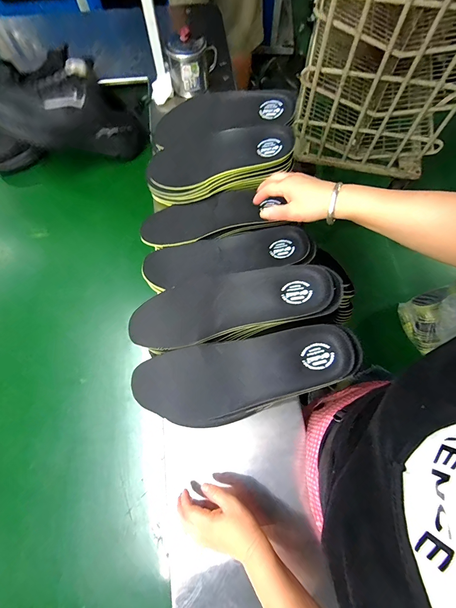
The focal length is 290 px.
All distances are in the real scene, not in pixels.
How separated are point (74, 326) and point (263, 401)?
39.5 cm

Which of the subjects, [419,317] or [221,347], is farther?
[419,317]

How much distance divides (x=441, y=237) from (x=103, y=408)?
0.576 m

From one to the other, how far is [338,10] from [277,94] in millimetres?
744

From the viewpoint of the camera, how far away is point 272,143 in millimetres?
519

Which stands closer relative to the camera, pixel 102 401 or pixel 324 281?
pixel 324 281

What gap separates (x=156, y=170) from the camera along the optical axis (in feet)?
1.943

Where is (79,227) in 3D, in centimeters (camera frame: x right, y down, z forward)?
(-33.1, -17.0, 65.5)

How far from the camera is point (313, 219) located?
0.392 meters

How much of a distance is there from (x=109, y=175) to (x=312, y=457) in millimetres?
703

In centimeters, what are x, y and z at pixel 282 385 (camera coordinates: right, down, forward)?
(7.6, 11.4, 41.2)

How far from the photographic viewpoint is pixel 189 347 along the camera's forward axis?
45.9 centimetres

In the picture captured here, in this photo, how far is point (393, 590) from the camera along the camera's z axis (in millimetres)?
173

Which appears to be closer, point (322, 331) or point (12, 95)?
point (322, 331)

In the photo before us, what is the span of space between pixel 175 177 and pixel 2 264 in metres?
0.423

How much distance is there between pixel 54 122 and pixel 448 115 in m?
1.408

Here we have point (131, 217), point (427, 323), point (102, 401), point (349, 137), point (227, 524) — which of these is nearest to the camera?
point (227, 524)

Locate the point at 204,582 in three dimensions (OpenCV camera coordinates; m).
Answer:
(-0.034, 0.405, 0.428)

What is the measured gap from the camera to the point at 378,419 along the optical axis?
269mm

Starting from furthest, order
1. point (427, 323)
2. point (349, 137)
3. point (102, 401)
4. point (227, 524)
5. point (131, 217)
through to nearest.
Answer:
point (349, 137)
point (427, 323)
point (131, 217)
point (102, 401)
point (227, 524)

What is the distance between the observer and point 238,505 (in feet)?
1.321

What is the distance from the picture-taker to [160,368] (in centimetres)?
45.5

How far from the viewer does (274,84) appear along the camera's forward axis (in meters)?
1.823
